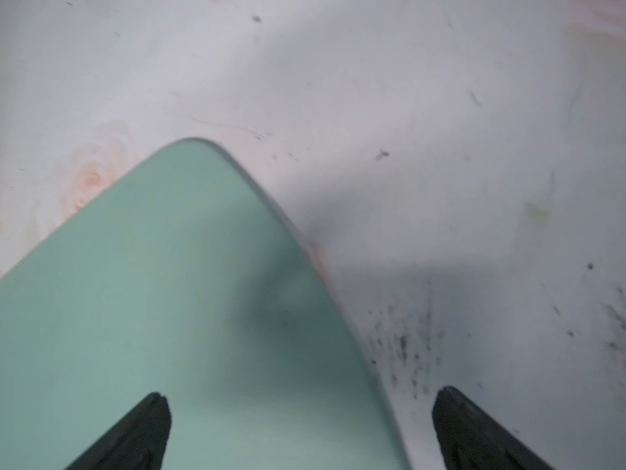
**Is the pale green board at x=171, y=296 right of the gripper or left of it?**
left

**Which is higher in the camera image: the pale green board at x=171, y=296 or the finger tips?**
the pale green board at x=171, y=296

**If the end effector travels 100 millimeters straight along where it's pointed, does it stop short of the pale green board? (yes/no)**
no

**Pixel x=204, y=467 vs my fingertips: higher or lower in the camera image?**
lower

